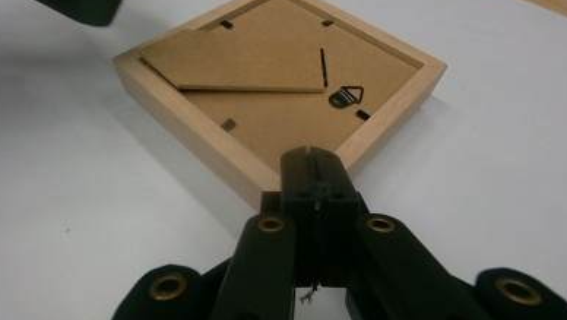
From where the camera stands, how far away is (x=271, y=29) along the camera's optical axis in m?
0.178

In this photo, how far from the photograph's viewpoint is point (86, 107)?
6.77 inches

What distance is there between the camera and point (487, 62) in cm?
21.9

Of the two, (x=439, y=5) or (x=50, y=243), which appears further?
(x=439, y=5)

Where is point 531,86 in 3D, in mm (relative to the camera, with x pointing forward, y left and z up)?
(206, -159, 47)

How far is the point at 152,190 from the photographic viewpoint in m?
0.145

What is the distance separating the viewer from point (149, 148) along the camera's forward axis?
0.521 feet

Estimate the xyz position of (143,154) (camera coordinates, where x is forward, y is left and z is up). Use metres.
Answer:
(0.157, 0.070, 0.003)

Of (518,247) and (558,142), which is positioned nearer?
(518,247)

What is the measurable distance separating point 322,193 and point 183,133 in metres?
0.091

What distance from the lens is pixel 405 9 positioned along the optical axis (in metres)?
0.251

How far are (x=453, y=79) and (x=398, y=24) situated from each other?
65mm

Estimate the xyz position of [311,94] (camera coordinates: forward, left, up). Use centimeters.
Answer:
(15.1, -1.3, 3.1)

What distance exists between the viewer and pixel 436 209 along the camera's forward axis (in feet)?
0.491

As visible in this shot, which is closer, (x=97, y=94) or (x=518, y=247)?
(x=518, y=247)

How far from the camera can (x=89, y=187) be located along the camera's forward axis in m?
0.144

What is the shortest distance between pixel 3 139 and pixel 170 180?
0.297 feet

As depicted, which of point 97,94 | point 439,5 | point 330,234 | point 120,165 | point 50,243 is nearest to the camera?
point 330,234

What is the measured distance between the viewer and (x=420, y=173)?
16.1 cm

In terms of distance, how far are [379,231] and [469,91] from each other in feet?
0.575

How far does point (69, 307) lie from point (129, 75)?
0.334 ft

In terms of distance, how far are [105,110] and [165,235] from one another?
0.281 feet

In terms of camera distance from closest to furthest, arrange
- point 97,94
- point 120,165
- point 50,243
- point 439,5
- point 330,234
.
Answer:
point 330,234 → point 50,243 → point 120,165 → point 97,94 → point 439,5
